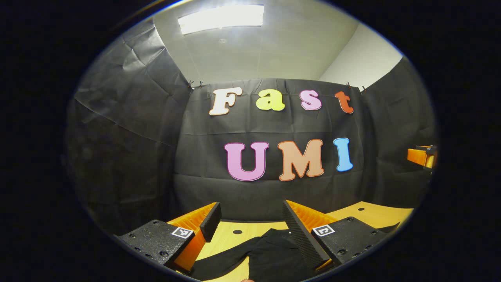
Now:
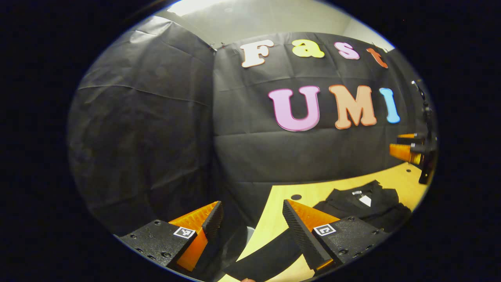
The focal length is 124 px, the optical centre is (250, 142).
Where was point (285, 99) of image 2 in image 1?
[238, 152]
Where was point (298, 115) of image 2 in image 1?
[247, 167]
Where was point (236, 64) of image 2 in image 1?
[205, 110]
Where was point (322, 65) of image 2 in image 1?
[279, 119]
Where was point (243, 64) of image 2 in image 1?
[210, 111]
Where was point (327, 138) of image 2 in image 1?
[271, 188]
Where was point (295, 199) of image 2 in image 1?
[233, 236]
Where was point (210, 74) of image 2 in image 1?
[181, 115]
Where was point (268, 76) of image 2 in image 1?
[228, 128]
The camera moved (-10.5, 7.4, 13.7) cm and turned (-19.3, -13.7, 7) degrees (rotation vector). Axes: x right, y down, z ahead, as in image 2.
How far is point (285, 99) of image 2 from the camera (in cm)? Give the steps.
In image 1: (238, 152)
Lens distortion: too large to triangulate
Depth by eye ≈ 67.6 cm
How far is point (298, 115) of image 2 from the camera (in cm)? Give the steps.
In image 1: (247, 167)
Lens distortion: too large to triangulate
Depth by eye ≈ 66.1 cm
